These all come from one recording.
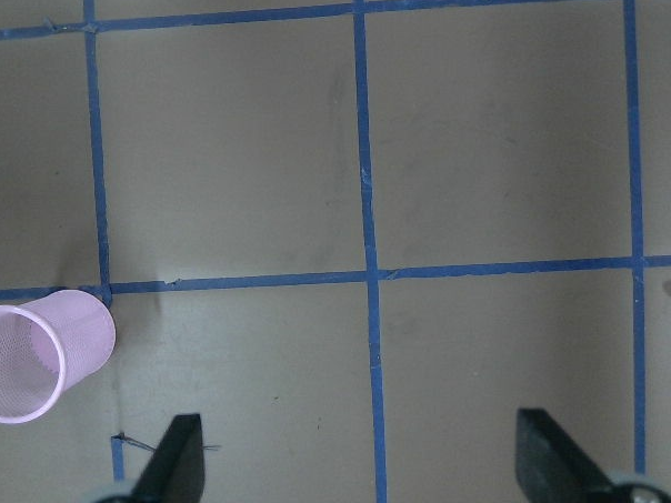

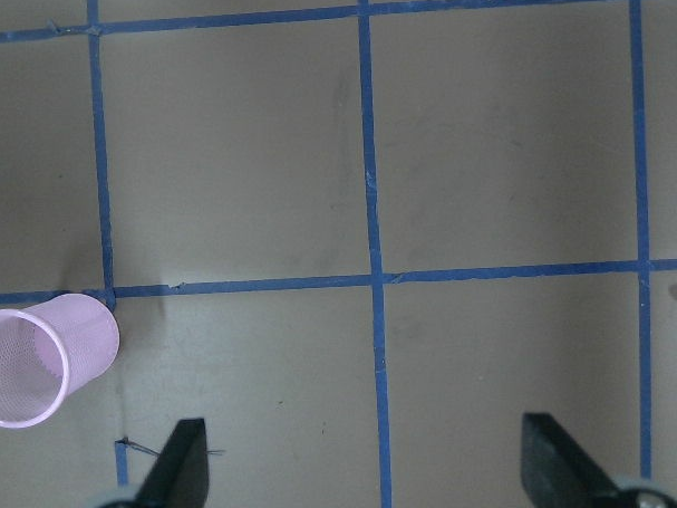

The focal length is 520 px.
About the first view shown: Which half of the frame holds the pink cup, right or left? left
